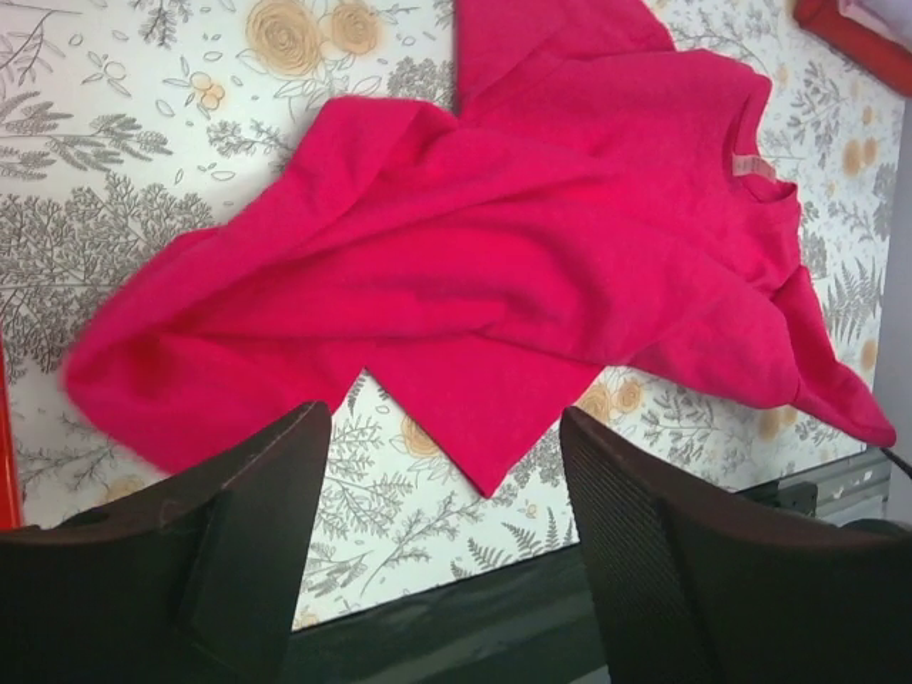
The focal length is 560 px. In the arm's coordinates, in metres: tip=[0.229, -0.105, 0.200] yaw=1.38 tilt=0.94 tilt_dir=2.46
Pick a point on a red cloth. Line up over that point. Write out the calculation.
Red cloth: pixel (533, 241)
Spot straight below the gripper: (265, 357)
Error right in the picture ≈ 0.167 m
Error up in the picture ≈ 0.068 m
Picture right, in the arm's axes = (cos(yaw), sin(yaw)) = (cos(1.38), sin(1.38)) = (0.190, 0.982)
Picture up, in the arm's axes = (-sin(yaw), cos(yaw)) = (-0.982, 0.190)
Move = error right · picture right + error up · picture up = 0.167 · (0.190, 0.982) + 0.068 · (-0.982, 0.190) = (-0.035, 0.177) m
New position = tip + move = (0.229, -0.105) + (-0.035, 0.177) = (0.194, 0.072) m
Length of the move = √((-0.035)² + 0.177²) = 0.180 m
Already lined up (within 0.02 m)? 0.180 ≥ 0.02, so no
